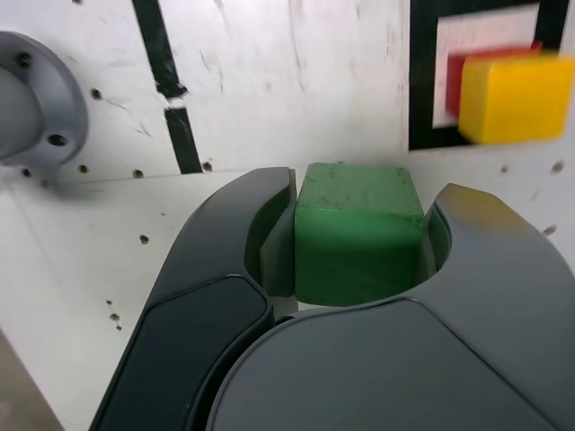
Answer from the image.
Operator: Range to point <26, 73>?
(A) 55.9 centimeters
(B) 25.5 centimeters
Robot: B
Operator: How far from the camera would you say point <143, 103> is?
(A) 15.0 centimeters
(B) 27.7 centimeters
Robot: B
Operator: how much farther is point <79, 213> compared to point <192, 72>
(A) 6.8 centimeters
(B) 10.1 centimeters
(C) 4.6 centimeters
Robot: A
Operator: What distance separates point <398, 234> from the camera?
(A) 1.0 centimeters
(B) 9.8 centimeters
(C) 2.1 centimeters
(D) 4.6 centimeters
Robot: B
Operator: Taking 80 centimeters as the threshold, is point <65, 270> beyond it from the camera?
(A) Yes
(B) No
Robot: B
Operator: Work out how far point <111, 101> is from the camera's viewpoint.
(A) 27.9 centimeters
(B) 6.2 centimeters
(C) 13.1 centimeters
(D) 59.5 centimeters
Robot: A
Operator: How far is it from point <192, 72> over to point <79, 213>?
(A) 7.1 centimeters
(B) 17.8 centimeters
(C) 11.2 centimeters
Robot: B
